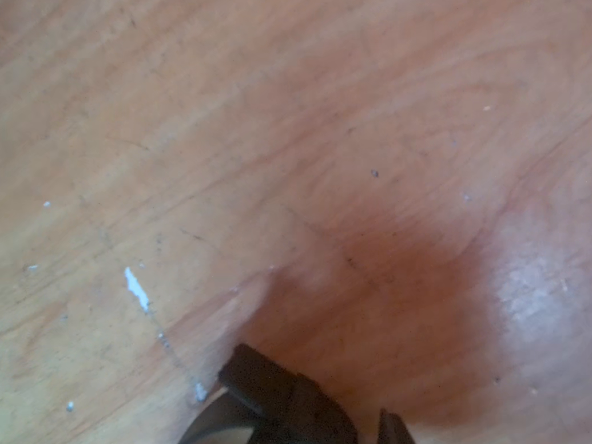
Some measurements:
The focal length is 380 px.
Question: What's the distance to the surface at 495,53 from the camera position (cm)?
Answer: 8.1

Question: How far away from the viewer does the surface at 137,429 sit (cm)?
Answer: 12.7

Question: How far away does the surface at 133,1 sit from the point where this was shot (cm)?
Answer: 10.1

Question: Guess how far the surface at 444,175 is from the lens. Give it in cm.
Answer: 8.8

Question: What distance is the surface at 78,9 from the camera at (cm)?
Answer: 10.6

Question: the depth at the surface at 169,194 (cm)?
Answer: 10.9

